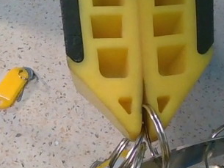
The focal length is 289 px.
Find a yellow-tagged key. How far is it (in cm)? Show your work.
Pixel: (10, 89)
Edges: (2, 80), (22, 94)
Size in the image = √((22 − 2)² + (94 − 80)²) = 24 px
Actual size ≈ 2.5 cm
Distance = focal length × actual size ÷ size in the image = 289 × 2.5 ÷ 24 = 30.1 cm
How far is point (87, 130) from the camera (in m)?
0.28
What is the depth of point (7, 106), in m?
0.28
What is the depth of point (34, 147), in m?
0.26
